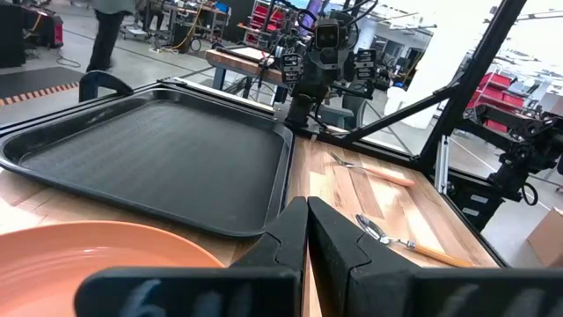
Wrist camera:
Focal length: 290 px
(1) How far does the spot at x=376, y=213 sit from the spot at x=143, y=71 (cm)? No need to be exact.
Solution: 387 cm
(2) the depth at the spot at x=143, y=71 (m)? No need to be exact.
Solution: 3.60 m
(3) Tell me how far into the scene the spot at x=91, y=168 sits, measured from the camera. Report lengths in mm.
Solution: 366 mm
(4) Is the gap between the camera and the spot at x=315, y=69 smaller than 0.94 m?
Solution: Yes
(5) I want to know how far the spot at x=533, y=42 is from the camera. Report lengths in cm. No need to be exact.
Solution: 382 cm
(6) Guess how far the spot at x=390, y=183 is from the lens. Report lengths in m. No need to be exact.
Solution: 0.64 m
